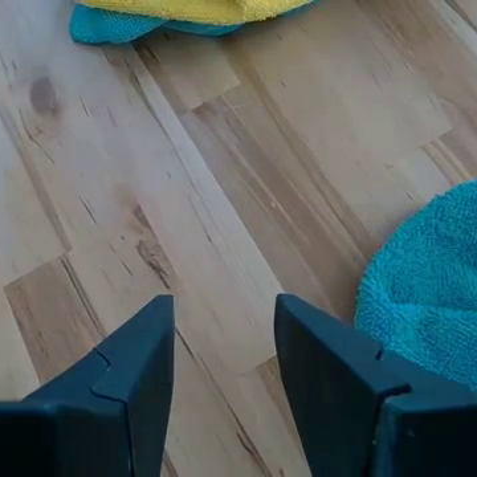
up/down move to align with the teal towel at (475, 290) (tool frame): down: 3.9 cm
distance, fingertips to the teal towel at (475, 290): 15.7 cm
